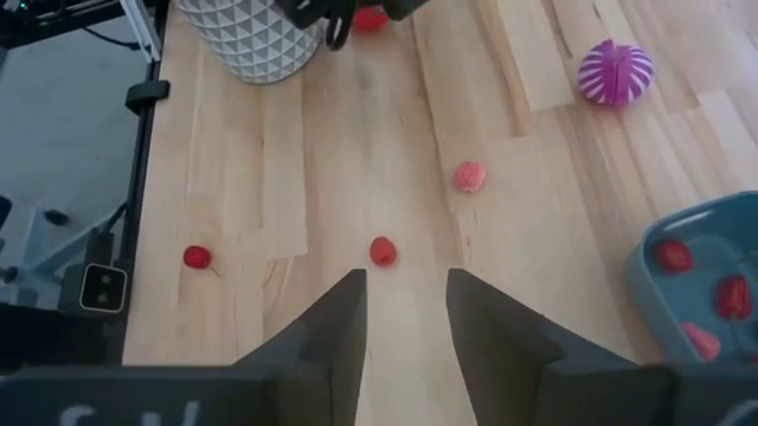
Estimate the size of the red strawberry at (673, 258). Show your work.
True size ~ 2.4 cm
Endpoints: (669, 240), (677, 272)
Apparent size = sqrt((677 - 669)**2 + (272 - 240)**2) = 33 px
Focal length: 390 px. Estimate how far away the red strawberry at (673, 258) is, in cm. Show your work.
Distance from the camera = focal length * true size / apparent size = 390 * 2.4 / 33 = 28.4 cm
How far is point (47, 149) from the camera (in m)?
1.727
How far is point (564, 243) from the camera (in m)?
0.321
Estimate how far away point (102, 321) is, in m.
0.378
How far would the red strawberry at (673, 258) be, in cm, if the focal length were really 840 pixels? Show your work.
Distance from the camera = focal length * true size / apparent size = 840 * 2.4 / 33 = 61.1 cm
